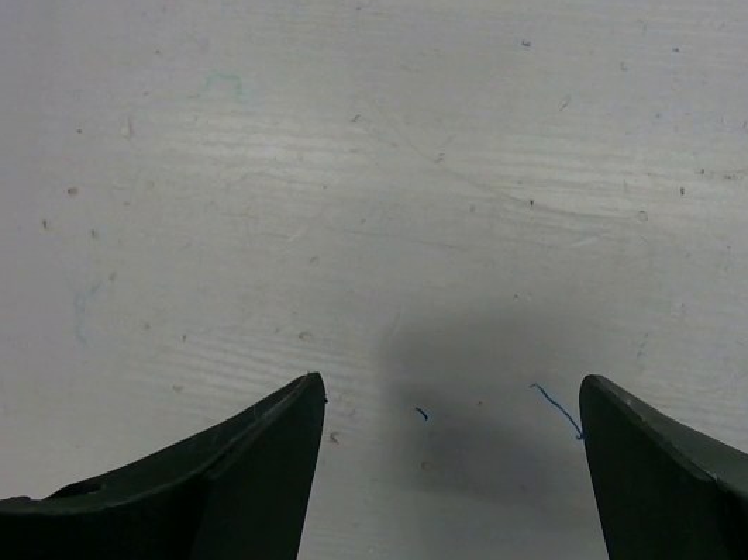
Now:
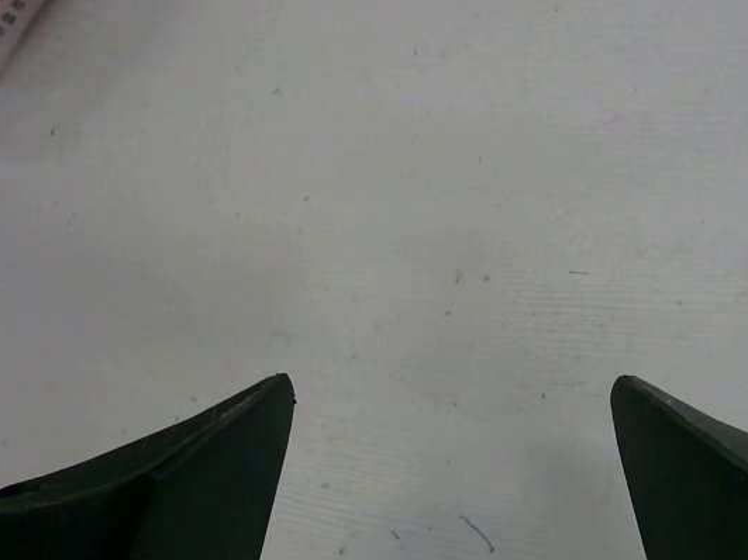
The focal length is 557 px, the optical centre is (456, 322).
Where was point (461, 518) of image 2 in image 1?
[532, 387]
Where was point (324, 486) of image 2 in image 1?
[303, 336]
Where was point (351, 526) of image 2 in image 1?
[349, 400]
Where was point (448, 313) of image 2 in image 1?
[525, 42]
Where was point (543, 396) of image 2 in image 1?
[680, 190]
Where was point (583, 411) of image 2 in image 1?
[747, 217]
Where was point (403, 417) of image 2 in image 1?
[440, 222]
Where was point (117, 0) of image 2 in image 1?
out of view
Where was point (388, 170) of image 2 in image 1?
out of view
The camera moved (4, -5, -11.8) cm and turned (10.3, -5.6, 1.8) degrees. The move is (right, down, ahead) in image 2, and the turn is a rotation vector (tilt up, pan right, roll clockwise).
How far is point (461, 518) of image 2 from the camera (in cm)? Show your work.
In image 1: (532, 387)
Lens distortion: small
Corrected for the turn = (532, 387) rotated by (-10.3, 5.6, -1.8) degrees = (596, 491)
Parallax in x = 596 - 461 = 135 px
Pixels from centre = 596 - 456 = 140 px
Depth = (focal length * move right - pixels from centre * move ahead) / parallax = (557 * 4 - 140 * (-11.8)) / 135 = (2228 - (-1652)) / 135 = 3880 / 135 = 28.7 cm
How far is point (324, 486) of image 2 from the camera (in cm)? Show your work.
In image 1: (303, 336)
Lens distortion: small
Corrected for the turn = (303, 336) rotated by (-10.3, 5.6, -1.8) degrees = (360, 440)
Parallax in y = 440 - 486 = -46 px
Pixels from centre = 440 - 322 = 118 px
Depth = (focal length * move down - pixels from centre * move ahead) / parallax = (557 * (-5) - 118 * (-11.8)) / (-46) = (-2785 - (-1392.4)) / (-46) = -1392.6 / (-46) = 30.3 cm
